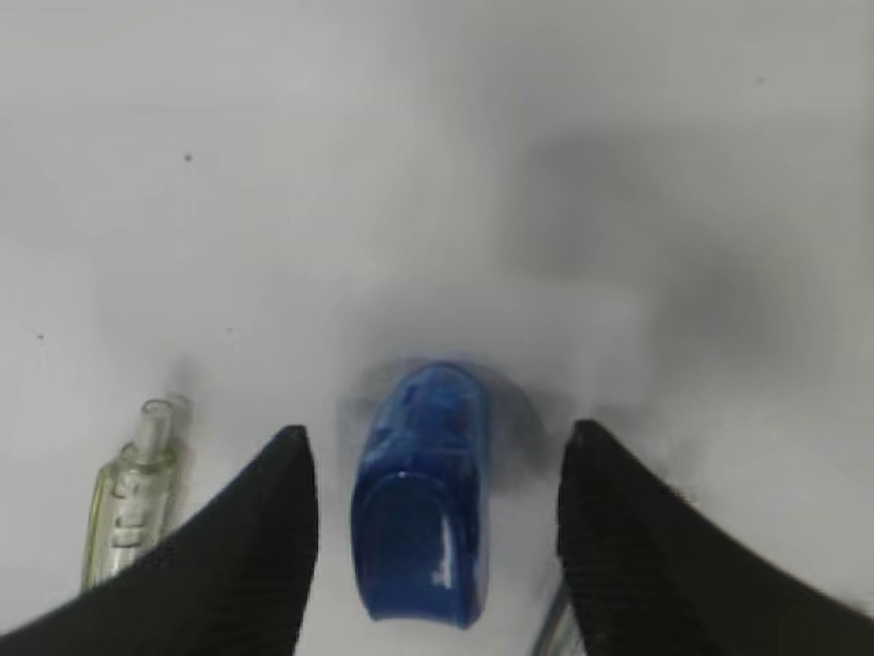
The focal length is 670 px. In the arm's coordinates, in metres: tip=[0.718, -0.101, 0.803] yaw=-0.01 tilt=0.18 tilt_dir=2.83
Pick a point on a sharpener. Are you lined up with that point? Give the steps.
Sharpener: at (421, 492)
Going straight down, the gripper lands at: (434, 443)
Error right in the picture ≈ 0.002 m
Error up in the picture ≈ 0.008 m (as if seen from straight overhead; perspective puts the point's pixel below the landing spot)
Picture right, in the arm's axes = (cos(yaw), sin(yaw)) = (cos(-0.01), sin(-0.01)) = (1.000, -0.010)
Picture up, in the arm's axes = (-sin(yaw), cos(yaw)) = (0.010, 1.000)
Move = error right × picture right + error up × picture up = 0.002 × (1.000, -0.010) + 0.008 × (0.010, 1.000) = (0.002, 0.008) m
Target = tip + move = (0.718, -0.101) + (0.002, 0.008) = (0.720, -0.093) m
Distance to move = √(0.002² + 0.008²) = 0.008 m
Lined up (within 0.02 m)? 0.008 < 0.02, so yes
